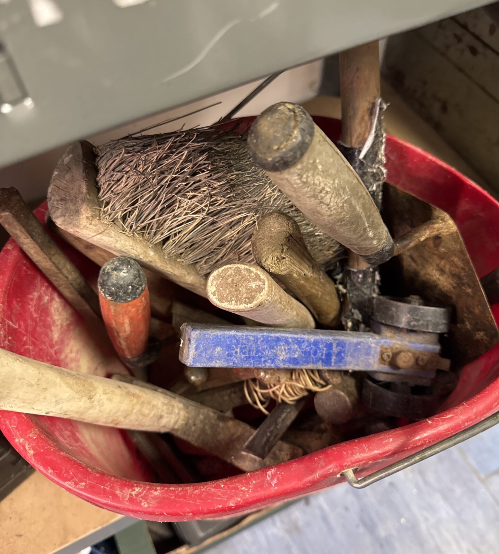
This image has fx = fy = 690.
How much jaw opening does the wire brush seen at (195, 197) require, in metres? ~0.097 meters
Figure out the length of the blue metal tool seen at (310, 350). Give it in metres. ~0.188 meters
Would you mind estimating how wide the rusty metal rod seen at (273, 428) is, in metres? ~0.018 meters
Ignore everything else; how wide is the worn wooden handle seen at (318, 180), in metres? ~0.035 meters
